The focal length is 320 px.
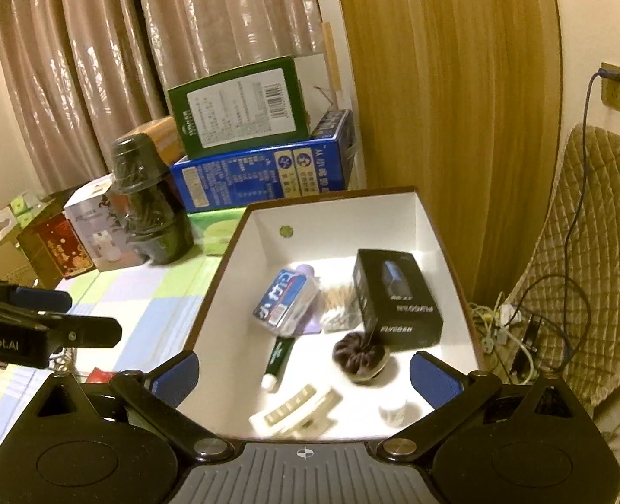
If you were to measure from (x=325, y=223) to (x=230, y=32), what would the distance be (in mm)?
1253

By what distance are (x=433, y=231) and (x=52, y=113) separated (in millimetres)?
2047

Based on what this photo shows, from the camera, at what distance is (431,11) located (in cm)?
46.7

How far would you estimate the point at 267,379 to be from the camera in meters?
0.34

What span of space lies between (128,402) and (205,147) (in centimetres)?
46.6

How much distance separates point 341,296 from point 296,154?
20.8 cm

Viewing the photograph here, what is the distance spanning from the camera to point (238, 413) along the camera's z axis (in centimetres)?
31.9

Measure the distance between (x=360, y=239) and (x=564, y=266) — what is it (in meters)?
0.49

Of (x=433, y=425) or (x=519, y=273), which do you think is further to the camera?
(x=519, y=273)

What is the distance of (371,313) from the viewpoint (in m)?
0.34

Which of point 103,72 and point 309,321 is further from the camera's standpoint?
point 103,72

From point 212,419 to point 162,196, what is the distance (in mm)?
416

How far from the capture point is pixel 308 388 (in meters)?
0.31

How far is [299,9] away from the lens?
1105 millimetres

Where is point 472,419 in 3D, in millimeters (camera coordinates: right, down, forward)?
(39, 39, 63)

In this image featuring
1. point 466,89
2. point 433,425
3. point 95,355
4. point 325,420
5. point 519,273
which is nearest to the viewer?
point 433,425

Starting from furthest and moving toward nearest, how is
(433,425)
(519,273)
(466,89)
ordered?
(519,273), (466,89), (433,425)

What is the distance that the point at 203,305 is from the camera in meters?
0.32

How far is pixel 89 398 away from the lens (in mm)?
67

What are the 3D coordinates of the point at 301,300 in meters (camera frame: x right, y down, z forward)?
(-0.011, 0.060, 0.402)

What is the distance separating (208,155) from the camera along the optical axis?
0.48 m

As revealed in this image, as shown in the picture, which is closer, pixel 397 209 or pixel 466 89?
pixel 397 209

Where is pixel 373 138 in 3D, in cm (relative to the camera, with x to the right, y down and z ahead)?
(13.2, -23.5, 63.4)
